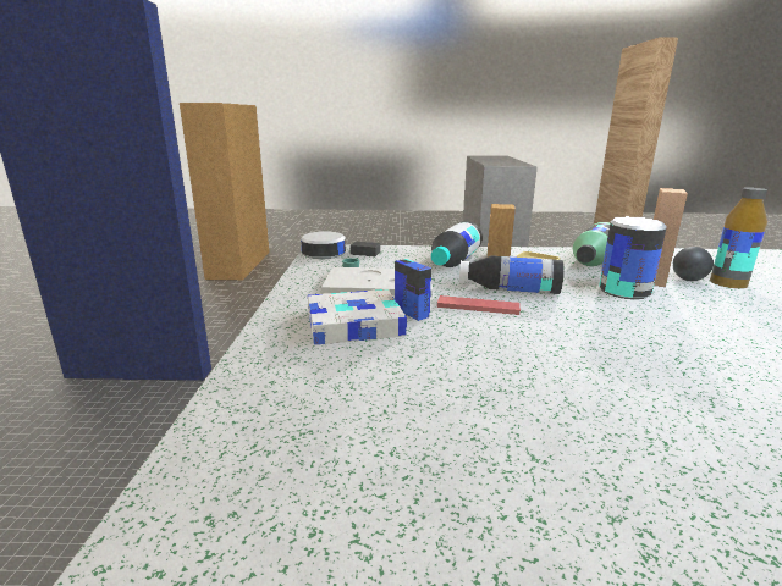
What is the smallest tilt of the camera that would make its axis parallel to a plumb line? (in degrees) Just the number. 69
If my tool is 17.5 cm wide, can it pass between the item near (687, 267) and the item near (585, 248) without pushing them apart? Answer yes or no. no
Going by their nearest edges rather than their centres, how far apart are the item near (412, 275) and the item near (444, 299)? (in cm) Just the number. 3.2
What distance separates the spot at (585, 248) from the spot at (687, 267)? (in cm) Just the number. 15.4
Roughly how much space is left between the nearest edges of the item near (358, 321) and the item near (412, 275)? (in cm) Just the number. 0.6
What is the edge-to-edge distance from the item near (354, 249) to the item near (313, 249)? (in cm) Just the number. 1.0
